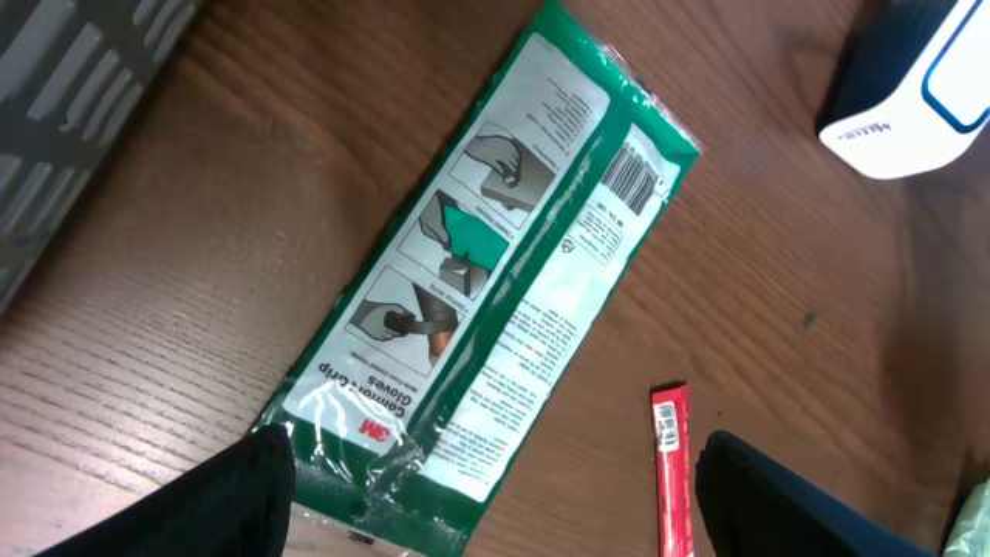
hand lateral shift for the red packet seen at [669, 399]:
Right 11.6 cm.
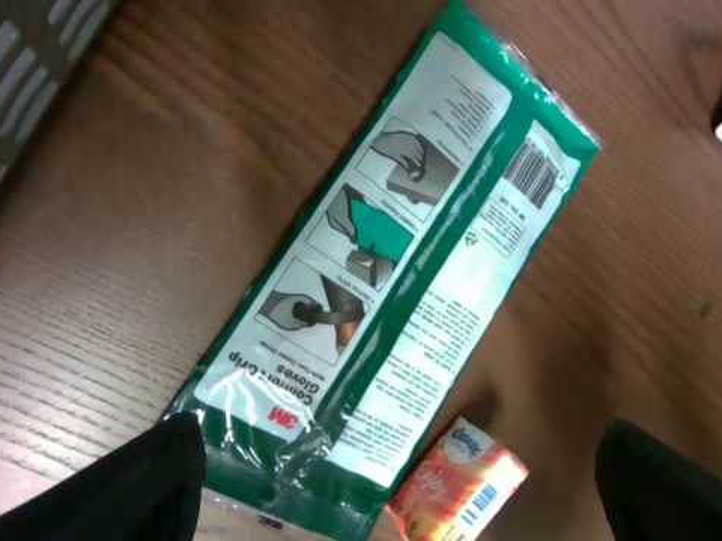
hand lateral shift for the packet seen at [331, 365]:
Left 3.9 cm.
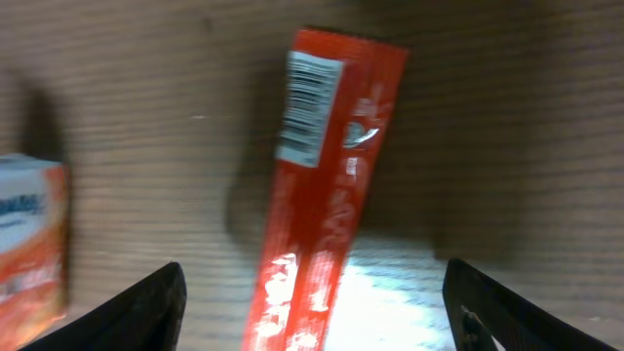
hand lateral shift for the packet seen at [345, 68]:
Right 1.2 cm.
